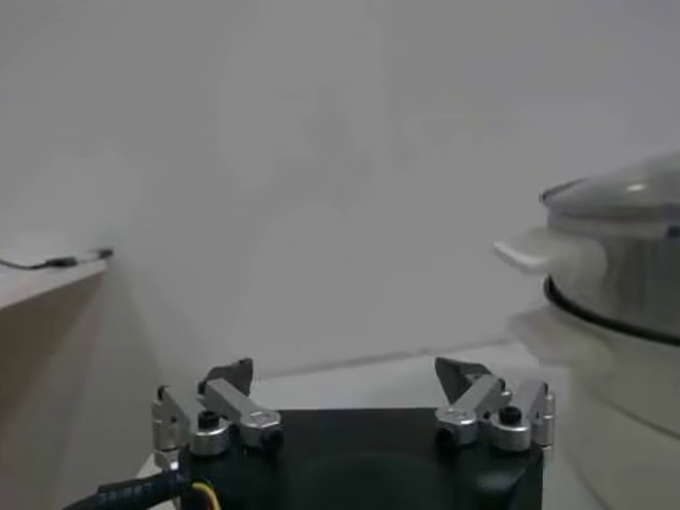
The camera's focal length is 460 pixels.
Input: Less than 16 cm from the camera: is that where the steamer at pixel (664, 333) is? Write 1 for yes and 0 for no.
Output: 0
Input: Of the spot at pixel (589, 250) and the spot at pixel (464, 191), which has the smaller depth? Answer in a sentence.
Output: The spot at pixel (589, 250) is nearer the lens.
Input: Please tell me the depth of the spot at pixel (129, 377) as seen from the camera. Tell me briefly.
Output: 64.6 cm, roughly.
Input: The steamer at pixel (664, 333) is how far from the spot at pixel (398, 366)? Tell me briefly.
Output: Roughly 39.0 cm in a straight line.
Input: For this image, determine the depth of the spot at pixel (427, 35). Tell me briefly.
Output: Close to 57.8 cm.
